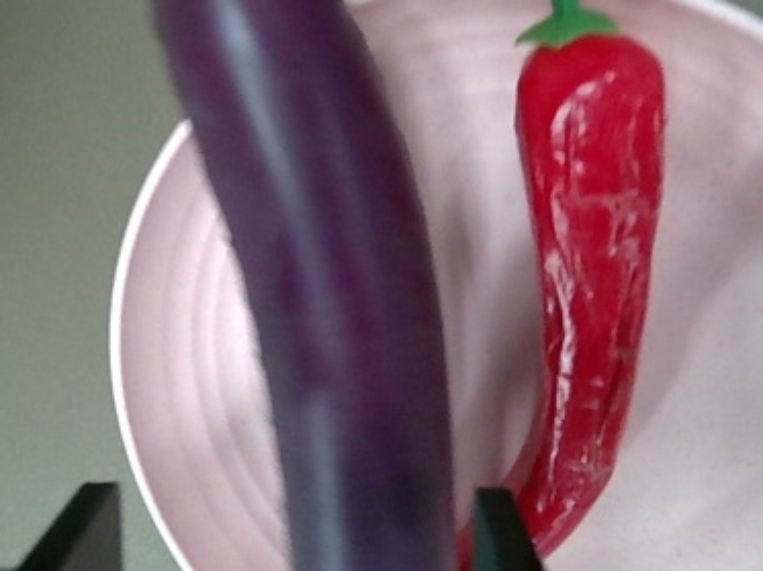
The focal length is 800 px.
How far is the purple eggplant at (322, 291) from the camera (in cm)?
15.1
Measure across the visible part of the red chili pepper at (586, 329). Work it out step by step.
True size ≈ 11.2 cm
Opposite edges: (582, 519), (593, 14)
Size in the image = √((593 - 582)² + (519 - 14)²) = 505 px
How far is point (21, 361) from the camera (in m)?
0.24
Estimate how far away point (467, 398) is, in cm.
20.2
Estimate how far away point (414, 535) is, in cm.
14.5
